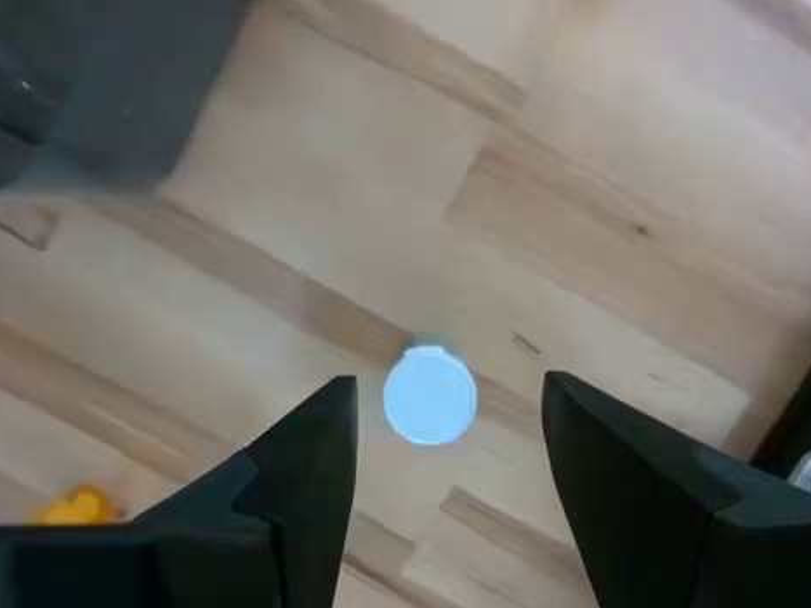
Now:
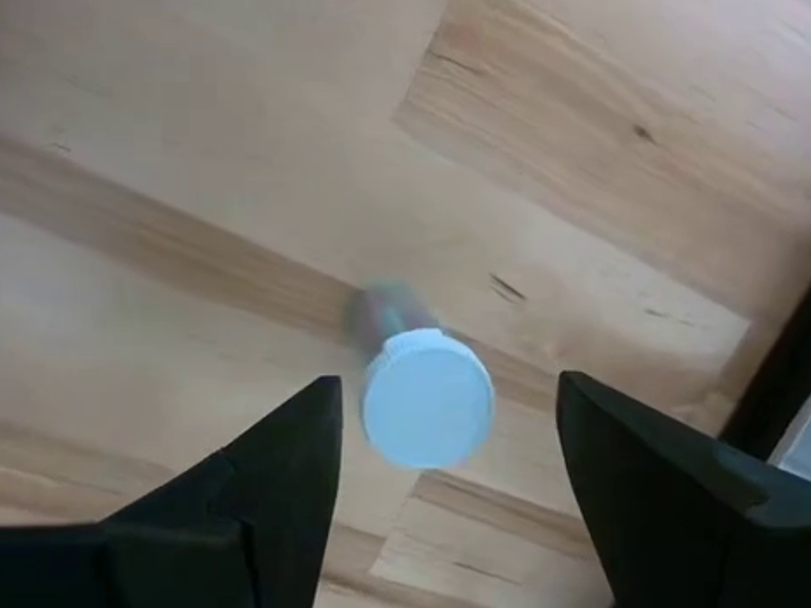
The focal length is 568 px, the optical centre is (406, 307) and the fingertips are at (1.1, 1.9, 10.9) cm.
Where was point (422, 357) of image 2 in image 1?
[424, 363]
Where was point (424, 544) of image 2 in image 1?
[448, 556]
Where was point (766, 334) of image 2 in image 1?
[768, 410]
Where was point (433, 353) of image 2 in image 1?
[436, 357]
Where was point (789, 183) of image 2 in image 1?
[781, 278]
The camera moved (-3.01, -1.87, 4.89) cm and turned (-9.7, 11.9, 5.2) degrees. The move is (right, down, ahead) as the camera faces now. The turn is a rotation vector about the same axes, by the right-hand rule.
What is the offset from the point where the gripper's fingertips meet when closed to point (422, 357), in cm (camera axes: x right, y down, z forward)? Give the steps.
Same point in image 1: (424, 363)
Lens distortion: small
With the camera's turn undone = (424, 363) rotated by (9.7, -11.9, -5.2) degrees = (306, 270)
Shift in x = 306 − 422 = -116 px
Pixels from centre = 306 − 406 = -100 px
Depth = (focal length × move right − pixels from centre × move ahead) / shift = (568 × (-3.01) − (-100) × 4.89) / (-116) = (-1709.68 − (-489)) / (-116) = -1220.68 / (-116) = 10.5 cm
Right of the camera = (x − centre x) × depth / focal length = (422 − 406) × 10.5 / 568 = 0.3 cm
Down from the camera = (y − centre y) × depth / focal length = (357 − 307) × 10.5 / 568 = 0.9 cm
Offset = (right, down, depth) − fingertips = (0.3, 0.9, 10.5) − (1.1, 1.9, 10.9) = (-0.8, -1.0, -0.4) cm
Would the fingertips close on that exact spot? maybe
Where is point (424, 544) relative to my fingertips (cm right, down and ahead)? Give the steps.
Same point in image 1: (448, 556)
Lens distortion: small
With the camera's turn undone = (448, 556) rotated by (9.7, -11.9, -5.2) degrees = (347, 449)
Shift in y = 449 − 544 = -95 px
Pixels from centre = 449 − 307 = 142 px
Depth = (focal length × move down − pixels from centre × move ahead) / shift = (568 × (-1.87) − 142 × 4.89) / (-95) = (-1062.16 − 694.38) / (-95) = -1756.54 / (-95) = 18.5 cm
Right of the camera = (x − centre x) × depth / focal length = (424 − 406) × 18.5 / 568 = 0.6 cm
Down from the camera = (y − centre y) × depth / focal length = (544 − 307) × 18.5 / 568 = 7.7 cm
Offset = (right, down, depth) − fingertips = (0.6, 7.7, 18.5) − (1.1, 1.9, 10.9) = (-0.5, 5.8, 7.6) cm
Would the fingertips close on that exact spot? no
